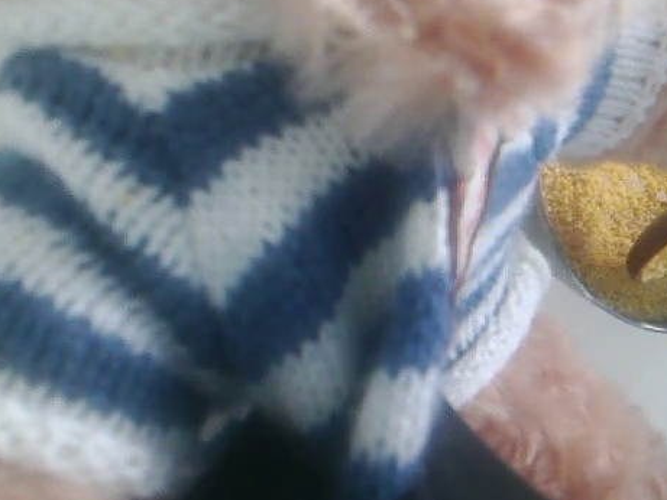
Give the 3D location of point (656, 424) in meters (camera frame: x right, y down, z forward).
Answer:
(0.152, 0.082, 0.343)

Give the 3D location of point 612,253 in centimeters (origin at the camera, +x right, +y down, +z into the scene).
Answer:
(9.1, 0.1, 23.4)

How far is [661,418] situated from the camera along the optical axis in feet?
1.12

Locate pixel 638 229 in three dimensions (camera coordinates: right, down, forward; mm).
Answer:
(102, -7, 240)

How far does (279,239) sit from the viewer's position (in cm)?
7.4

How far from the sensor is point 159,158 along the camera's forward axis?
73 mm

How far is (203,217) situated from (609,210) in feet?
0.62

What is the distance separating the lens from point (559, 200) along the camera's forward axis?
0.22 m

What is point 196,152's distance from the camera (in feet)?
0.24

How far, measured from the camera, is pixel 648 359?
12.99 inches

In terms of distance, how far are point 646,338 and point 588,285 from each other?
118mm

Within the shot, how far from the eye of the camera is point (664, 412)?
34.2 cm

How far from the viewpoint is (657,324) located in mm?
246

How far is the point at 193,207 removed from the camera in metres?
0.07

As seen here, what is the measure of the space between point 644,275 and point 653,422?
5.22 inches
